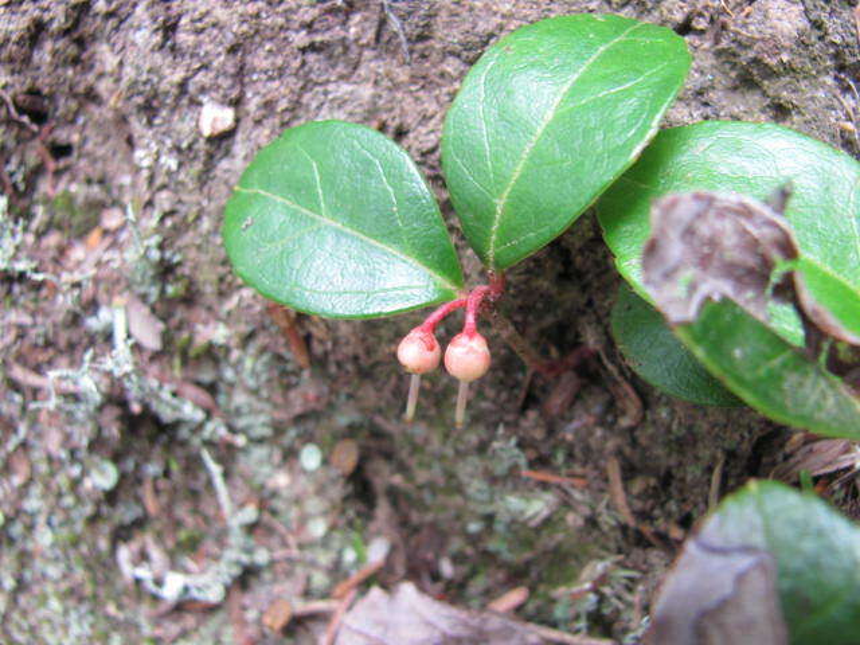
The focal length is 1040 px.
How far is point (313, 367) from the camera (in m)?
0.16
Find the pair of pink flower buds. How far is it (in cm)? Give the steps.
Location: (456, 352)
Endpoints: (410, 419), (483, 285)
Size in the image = sqrt((483 - 410)^2 + (419 - 285)^2) = 153 px
Physical size ≈ 1.8 cm
Depth = focal length * physical size / size in the image = 1040 * 1.8 / 153 = 12.2 cm
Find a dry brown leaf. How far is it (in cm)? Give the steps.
Location: (726, 260)
Endpoints: (651, 225), (857, 337)
Size in the image = sqrt((857 - 651)^2 + (337 - 225)^2) = 234 px
Physical size ≈ 2.2 cm
Depth = focal length * physical size / size in the image = 1040 * 2.2 / 234 = 9.8 cm
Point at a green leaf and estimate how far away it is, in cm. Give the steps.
Location: (552, 125)
Endpoints: (464, 230), (647, 26)
Size in the image = sqrt((647 - 464)^2 + (230 - 26)^2) = 274 px
Physical size ≈ 3.2 cm
Depth = focal length * physical size / size in the image = 1040 * 3.2 / 274 = 12.1 cm
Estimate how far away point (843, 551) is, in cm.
9.0
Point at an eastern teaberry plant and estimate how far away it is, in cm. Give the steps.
Location: (493, 176)
Endpoints: (264, 293), (687, 51)
Size in the image = sqrt((687 - 264)^2 + (293 - 51)^2) = 487 px
Physical size ≈ 5.8 cm
Depth = focal length * physical size / size in the image = 1040 * 5.8 / 487 = 12.4 cm
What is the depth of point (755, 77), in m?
0.13
